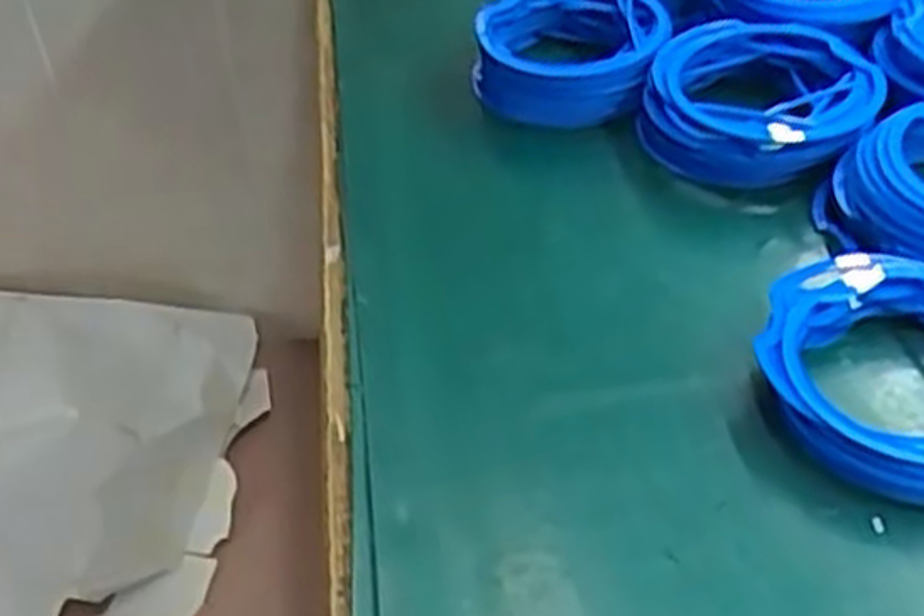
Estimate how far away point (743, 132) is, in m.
0.536
